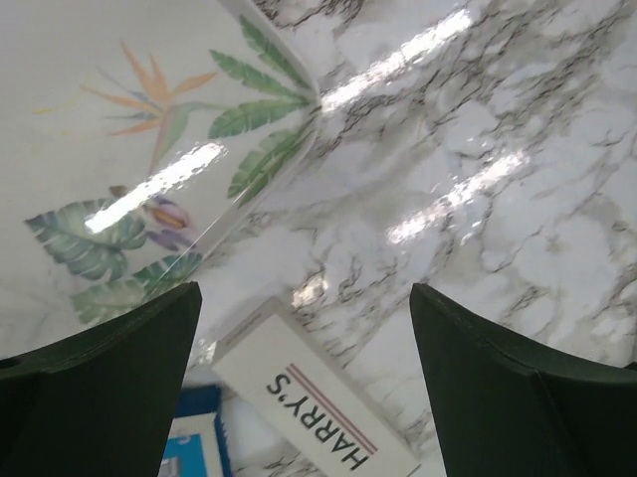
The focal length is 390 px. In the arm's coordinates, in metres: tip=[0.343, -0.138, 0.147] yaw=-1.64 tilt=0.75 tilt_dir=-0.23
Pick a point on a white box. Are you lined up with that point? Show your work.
White box: pixel (269, 358)
Going straight down, the gripper lands at: (285, 244)
Gap right in the picture ≈ -0.014 m
Gap up in the picture ≈ -0.071 m
Picture right, in the arm's axes = (cos(yaw), sin(yaw)) = (cos(-1.64), sin(-1.64)) = (-0.069, -0.998)
Picture up, in the arm's axes = (-sin(yaw), cos(yaw)) = (0.998, -0.069)
Move = gap right × picture right + gap up × picture up = -0.014 × (-0.069, -0.998) + (-0.071) × (0.998, -0.069) = (-0.070, 0.019) m
New position = tip + move = (0.343, -0.138) + (-0.070, 0.019) = (0.273, -0.119) m
Length of the move = √((-0.070)² + 0.019²) = 0.073 m
Lined up (within 0.02 m)? 0.073 ≥ 0.02, so no
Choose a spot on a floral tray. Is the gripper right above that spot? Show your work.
Floral tray: pixel (153, 114)
Going straight down, the gripper lands at: (285, 244)
Gap right in the picture ≈ -0.082 m
Gap up in the picture ≈ 0.087 m
Picture right, in the arm's axes = (cos(yaw), sin(yaw)) = (cos(-1.64), sin(-1.64)) = (-0.069, -0.998)
Picture up, in the arm's axes = (-sin(yaw), cos(yaw)) = (0.998, -0.069)
Move = gap right × picture right + gap up × picture up = -0.082 × (-0.069, -0.998) + 0.087 × (0.998, -0.069) = (0.092, 0.076) m
New position = tip + move = (0.343, -0.138) + (0.092, 0.076) = (0.435, -0.062) m
Length of the move = √(0.092² + 0.076²) = 0.119 m
Lined up (within 0.02 m)? 0.119 ≥ 0.02, so no
